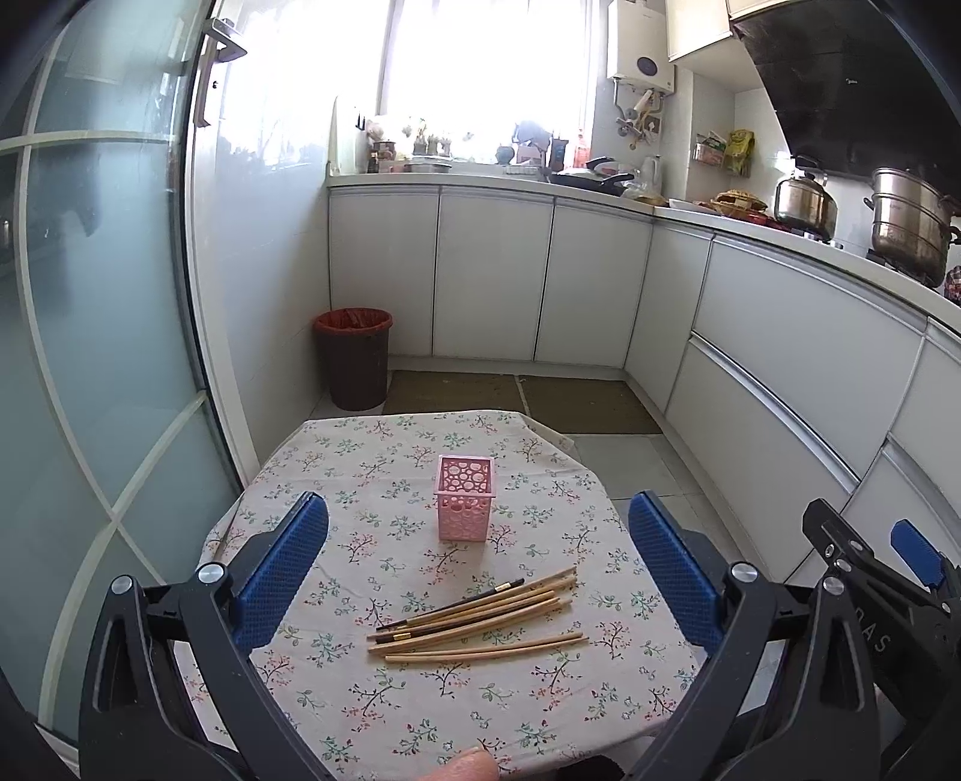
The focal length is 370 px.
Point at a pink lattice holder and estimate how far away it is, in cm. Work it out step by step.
Location: (465, 478)
Endpoints: (436, 497), (491, 498)
Span in pixels = sqrt((491 - 436)^2 + (498 - 497)^2) = 55 px
Actual span ≈ 7.0 cm
Distance from the camera = focal length * actual span / span in pixels = 370 * 7.0 / 55 = 47.1 cm
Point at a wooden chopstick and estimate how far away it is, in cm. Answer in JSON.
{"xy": [542, 646], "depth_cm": 35.9}
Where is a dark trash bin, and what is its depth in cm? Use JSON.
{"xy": [352, 337], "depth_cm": 109.1}
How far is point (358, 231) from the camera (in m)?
1.189
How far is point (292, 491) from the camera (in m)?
0.546
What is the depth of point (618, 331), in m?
1.439
